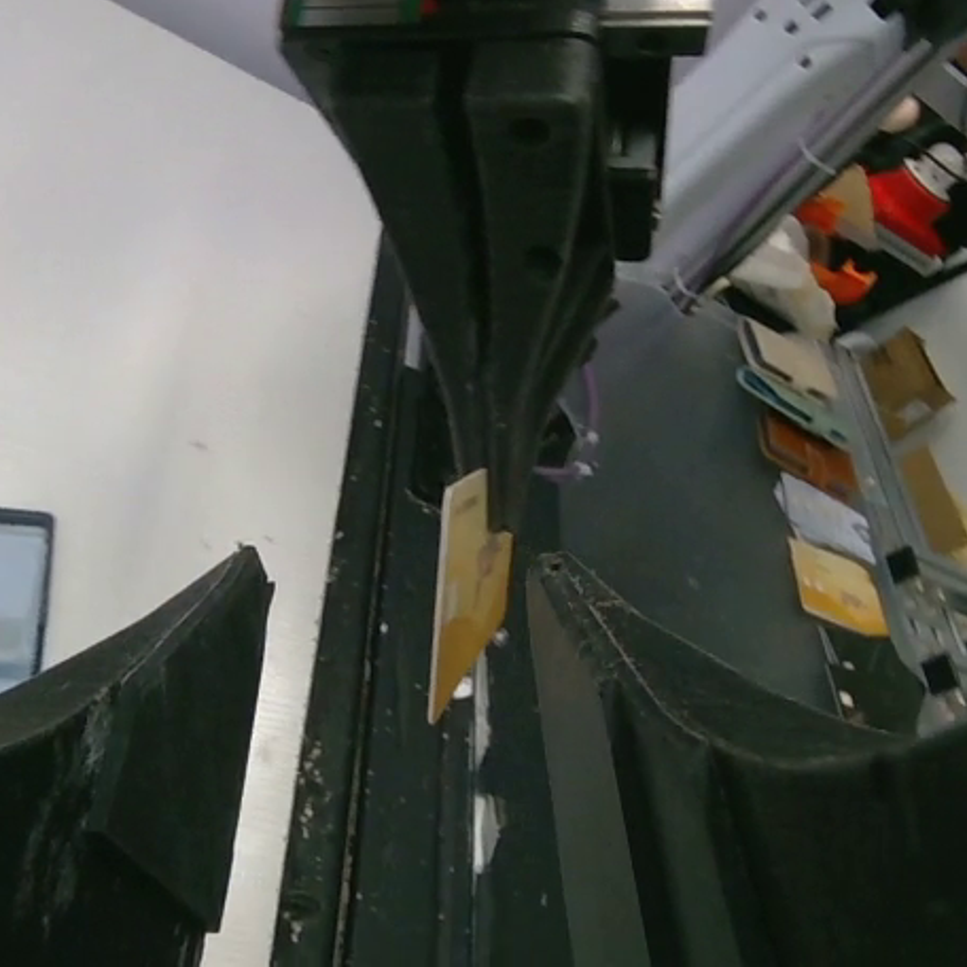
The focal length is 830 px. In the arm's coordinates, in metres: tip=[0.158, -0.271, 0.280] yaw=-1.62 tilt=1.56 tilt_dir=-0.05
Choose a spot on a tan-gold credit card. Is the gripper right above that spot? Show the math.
Tan-gold credit card: pixel (473, 554)
Spot straight below the gripper: (114, 888)
Offset right in the image ≈ 0.035 m
Offset up in the image ≈ 0.035 m
Image right, in the arm's axes = (cos(yaw), sin(yaw)) = (cos(-1.62), sin(-1.62)) = (-0.049, -0.999)
Image up, in the arm's axes = (-sin(yaw), cos(yaw)) = (0.999, -0.049)
Move = offset right × image right + offset up × image up = 0.035 × (-0.049, -0.999) + 0.035 × (0.999, -0.049) = (0.033, -0.037) m
Goal = tip + move = (0.158, -0.271) + (0.033, -0.037) = (0.191, -0.308) m
Length of the move = √(0.033² + (-0.037)²) = 0.050 m
Lined up (within 0.02 m)? 0.050 ≥ 0.02, so no
